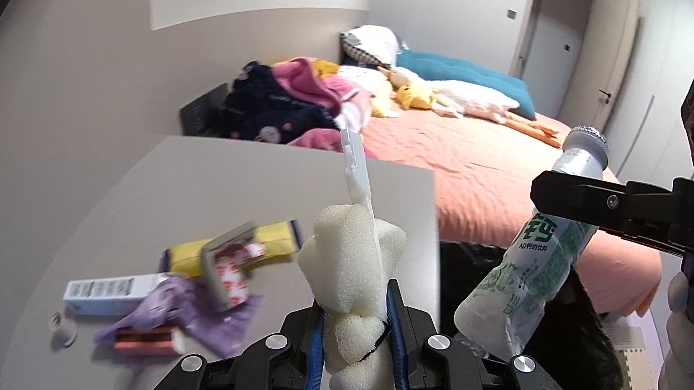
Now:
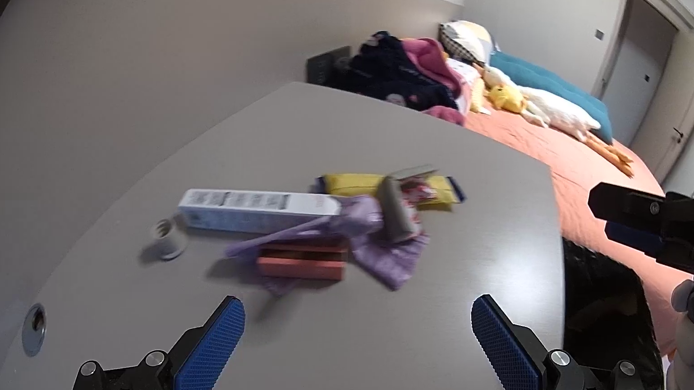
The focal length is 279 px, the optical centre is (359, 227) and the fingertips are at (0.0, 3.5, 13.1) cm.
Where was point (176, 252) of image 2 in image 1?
[71, 339]
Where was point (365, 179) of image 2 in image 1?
[196, 248]
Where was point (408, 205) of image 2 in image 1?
[231, 271]
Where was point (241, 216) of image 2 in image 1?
[102, 304]
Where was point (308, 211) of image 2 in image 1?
[144, 294]
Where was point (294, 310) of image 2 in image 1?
[149, 384]
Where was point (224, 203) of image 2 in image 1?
[90, 294]
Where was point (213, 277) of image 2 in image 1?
[96, 359]
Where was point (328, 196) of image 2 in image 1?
[162, 275]
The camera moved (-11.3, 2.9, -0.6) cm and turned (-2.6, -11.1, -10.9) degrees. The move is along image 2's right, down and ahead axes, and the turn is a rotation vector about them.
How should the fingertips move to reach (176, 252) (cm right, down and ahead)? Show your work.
In image 1: (71, 339)
Lens distortion: too large to triangulate
Depth ≈ 21.0 cm
Right of the camera ≈ -16.5 cm
Down from the camera ≈ 2.3 cm
Offset = (right, down, depth) - fingertips = (-16.5, 2.3, 21.0) - (0.0, 3.5, 13.1) = (-16.5, -1.2, 7.9) cm
Would closing now pinch that exact spot? no
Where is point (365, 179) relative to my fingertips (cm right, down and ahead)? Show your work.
In image 1: (196, 248)
Lens distortion: too large to triangulate
Depth ≈ 26.8 cm
Right of the camera = (x - centre x) * depth / focal length = (365 - 359) * 26.8 / 279 = 0.6 cm
Down from the camera = (y - centre y) * depth / focal length = (179 - 227) * 26.8 / 279 = -4.6 cm
Offset = (right, down, depth) - fingertips = (0.6, -4.6, 26.8) - (0.0, 3.5, 13.1) = (0.6, -8.1, 13.7) cm
Would closing now pinch that exact spot? no
